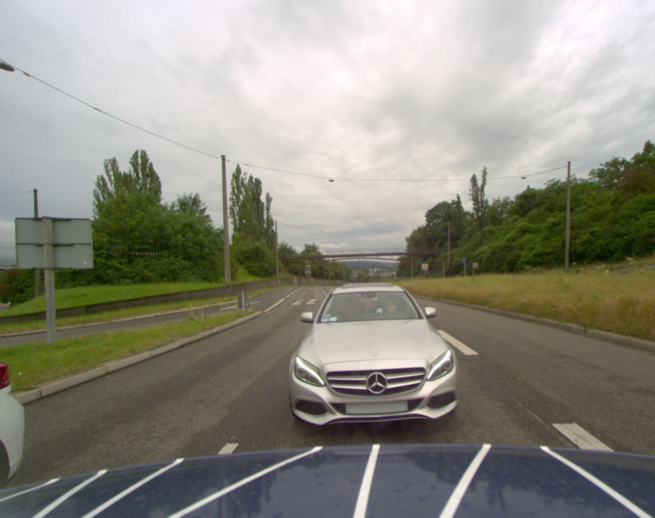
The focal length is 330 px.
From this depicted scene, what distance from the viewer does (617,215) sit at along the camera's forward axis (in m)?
26.0

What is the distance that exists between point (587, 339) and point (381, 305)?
5699mm

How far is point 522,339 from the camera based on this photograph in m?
7.26

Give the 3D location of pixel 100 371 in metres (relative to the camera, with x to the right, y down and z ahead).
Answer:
(-4.06, 2.08, 6.58)

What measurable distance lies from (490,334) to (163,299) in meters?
21.0

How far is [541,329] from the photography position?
332 inches

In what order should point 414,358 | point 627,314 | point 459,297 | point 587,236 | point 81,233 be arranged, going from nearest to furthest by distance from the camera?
1. point 414,358
2. point 627,314
3. point 81,233
4. point 459,297
5. point 587,236

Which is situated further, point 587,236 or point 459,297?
point 587,236

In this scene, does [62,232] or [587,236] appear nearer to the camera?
[62,232]

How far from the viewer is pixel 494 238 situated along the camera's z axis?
52454 millimetres

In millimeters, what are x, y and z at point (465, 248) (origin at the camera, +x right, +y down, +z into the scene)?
(29186, -2141, 65144)

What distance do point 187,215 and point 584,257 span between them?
1525 inches

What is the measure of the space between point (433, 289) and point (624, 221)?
20460mm

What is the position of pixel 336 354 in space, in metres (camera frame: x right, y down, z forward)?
(0.13, 1.02, 3.47)

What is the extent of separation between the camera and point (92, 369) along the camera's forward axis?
682 centimetres

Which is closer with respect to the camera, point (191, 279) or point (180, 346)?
point (180, 346)

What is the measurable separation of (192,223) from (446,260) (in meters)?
51.0

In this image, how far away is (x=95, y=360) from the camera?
7371 millimetres

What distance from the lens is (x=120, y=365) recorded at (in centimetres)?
696

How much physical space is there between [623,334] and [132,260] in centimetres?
3341

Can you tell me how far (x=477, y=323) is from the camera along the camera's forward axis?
10.3 metres

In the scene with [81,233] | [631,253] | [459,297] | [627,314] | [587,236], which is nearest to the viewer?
[627,314]

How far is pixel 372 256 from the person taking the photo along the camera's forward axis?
76.3 m
